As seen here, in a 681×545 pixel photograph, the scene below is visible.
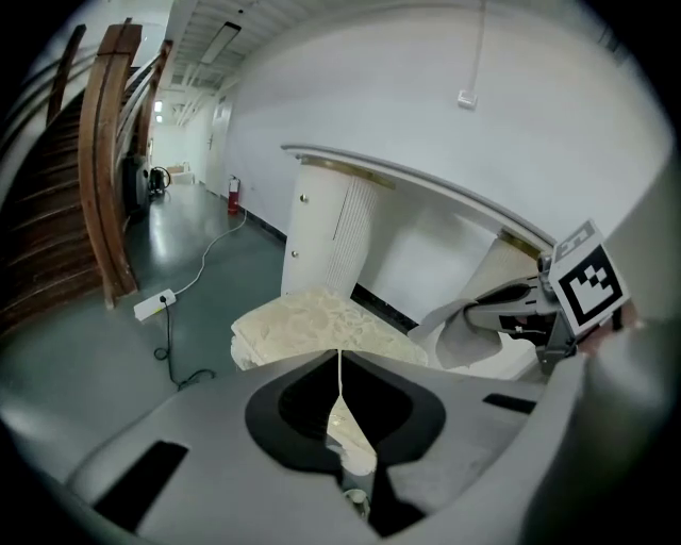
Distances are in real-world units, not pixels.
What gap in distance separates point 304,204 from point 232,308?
0.639 meters

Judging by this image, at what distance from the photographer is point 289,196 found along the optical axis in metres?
1.287

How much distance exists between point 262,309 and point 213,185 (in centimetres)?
342.3

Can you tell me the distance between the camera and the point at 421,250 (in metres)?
0.815

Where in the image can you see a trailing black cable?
(166,346)

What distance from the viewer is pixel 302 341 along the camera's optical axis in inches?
10.13

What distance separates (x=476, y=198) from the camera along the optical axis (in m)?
0.250

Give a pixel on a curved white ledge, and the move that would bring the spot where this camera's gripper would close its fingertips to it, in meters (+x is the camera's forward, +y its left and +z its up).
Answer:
[428, 183], offset (0.188, -0.185, 0.247)

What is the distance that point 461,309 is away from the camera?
0.643 ft

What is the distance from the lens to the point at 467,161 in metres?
0.548

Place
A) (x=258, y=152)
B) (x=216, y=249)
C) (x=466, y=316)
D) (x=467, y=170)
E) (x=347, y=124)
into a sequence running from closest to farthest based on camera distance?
(x=466, y=316), (x=467, y=170), (x=347, y=124), (x=216, y=249), (x=258, y=152)

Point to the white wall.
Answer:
[426, 86]

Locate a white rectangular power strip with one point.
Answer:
(154, 306)

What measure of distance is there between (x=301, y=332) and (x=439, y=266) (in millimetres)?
804

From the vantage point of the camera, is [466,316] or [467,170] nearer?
[466,316]

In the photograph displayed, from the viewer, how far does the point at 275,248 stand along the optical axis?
1.369 metres

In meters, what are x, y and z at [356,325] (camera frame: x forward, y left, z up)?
(0.324, -0.036, -0.110)

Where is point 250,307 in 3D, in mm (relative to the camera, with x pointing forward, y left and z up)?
(785, 474, -185)

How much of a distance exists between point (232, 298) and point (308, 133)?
126.7 cm

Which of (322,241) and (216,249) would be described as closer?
(322,241)

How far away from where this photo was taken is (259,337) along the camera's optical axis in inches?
9.50
